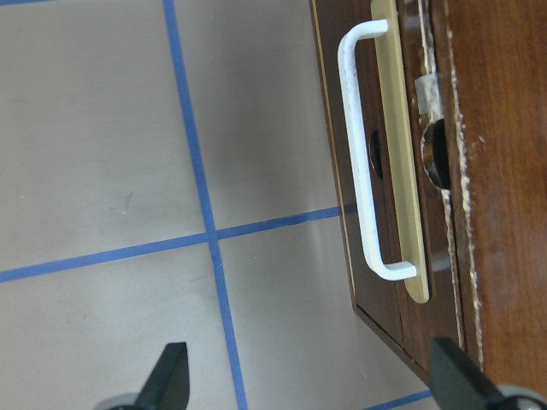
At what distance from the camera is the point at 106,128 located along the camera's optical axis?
1.208ft

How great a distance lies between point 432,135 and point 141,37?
0.277 metres

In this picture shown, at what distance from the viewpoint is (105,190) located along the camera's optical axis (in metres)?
0.377

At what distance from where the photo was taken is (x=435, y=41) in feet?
0.659

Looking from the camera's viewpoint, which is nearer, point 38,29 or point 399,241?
point 399,241

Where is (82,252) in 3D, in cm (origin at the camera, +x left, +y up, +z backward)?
(19.0, -4.6, -38.2)

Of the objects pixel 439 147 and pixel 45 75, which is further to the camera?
pixel 45 75

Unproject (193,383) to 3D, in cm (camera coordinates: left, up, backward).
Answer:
(9.2, -19.0, -42.3)

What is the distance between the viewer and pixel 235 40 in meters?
0.377

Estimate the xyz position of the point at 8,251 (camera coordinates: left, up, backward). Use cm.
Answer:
(25.2, -4.4, -36.9)

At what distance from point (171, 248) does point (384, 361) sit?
277 millimetres

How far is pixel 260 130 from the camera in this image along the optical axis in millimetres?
395

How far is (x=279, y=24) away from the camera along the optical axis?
382mm

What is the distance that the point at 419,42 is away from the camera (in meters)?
0.212

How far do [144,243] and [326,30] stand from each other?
0.262 metres

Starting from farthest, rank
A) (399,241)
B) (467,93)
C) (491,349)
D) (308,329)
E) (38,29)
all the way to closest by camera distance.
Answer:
(308,329) → (38,29) → (399,241) → (491,349) → (467,93)

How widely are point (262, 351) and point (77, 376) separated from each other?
0.617 feet

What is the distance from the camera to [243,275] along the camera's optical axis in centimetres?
41.5

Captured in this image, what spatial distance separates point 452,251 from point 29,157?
14.07 inches

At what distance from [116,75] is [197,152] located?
0.323 ft

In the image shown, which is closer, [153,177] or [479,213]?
[479,213]

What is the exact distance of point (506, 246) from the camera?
217 mm

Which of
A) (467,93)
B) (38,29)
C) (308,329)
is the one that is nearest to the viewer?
(467,93)
